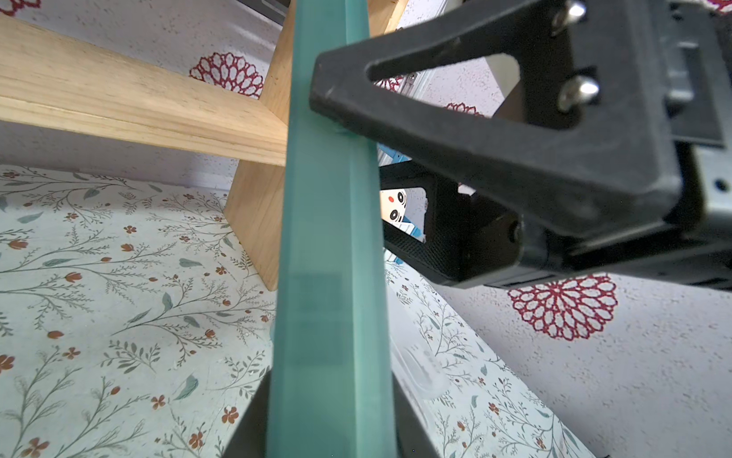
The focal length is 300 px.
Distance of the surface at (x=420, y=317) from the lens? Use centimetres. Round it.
Looks like 62 cm.
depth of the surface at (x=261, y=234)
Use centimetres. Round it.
It's about 47 cm away.
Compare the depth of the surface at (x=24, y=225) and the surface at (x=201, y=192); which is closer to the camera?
It looks like the surface at (x=24, y=225) is nearer.
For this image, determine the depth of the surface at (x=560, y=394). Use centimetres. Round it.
66 cm or so.
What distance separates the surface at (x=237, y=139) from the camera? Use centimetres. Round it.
The camera is 30 cm from the surface at (x=237, y=139).
